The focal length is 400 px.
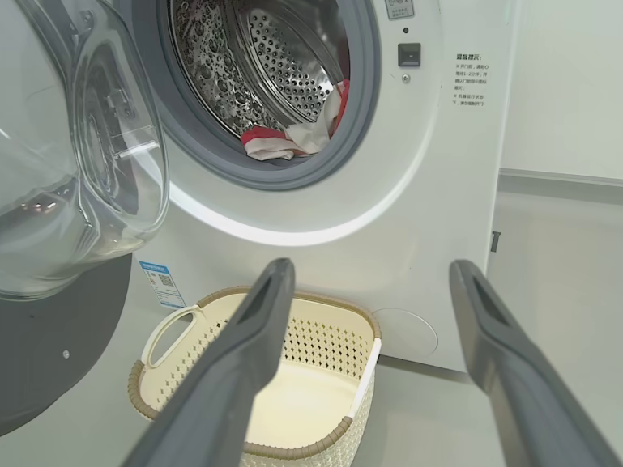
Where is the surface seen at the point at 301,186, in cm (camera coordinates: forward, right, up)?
(50.1, -1.1, 5.9)

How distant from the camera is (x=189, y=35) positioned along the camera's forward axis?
0.67m

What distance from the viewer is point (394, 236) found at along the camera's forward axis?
18.19 inches

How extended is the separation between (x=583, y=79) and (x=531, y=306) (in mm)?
493

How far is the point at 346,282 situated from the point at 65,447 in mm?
455

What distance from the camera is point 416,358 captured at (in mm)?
569

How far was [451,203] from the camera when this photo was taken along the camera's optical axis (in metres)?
0.41

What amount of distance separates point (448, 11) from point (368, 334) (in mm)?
379

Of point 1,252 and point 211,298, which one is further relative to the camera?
point 211,298

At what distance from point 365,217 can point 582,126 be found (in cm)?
67.2

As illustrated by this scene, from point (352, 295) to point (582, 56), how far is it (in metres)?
0.69

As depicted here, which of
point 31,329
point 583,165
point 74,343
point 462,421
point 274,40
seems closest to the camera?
point 31,329

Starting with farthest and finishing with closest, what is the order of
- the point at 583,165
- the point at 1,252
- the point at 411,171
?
the point at 583,165, the point at 411,171, the point at 1,252

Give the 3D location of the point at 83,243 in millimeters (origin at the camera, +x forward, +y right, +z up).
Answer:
(281, -151, -6)

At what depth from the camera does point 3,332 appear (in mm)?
265

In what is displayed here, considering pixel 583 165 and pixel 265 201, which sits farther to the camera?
pixel 583 165

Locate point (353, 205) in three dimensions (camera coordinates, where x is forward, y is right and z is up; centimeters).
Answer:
(48.2, 5.1, 3.5)

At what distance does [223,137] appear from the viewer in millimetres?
571

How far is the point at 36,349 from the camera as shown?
28.5 cm

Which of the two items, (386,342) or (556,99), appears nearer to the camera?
(386,342)

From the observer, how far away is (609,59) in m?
0.72

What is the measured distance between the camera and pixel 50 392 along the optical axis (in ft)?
0.94

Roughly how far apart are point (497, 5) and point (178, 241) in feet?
1.69
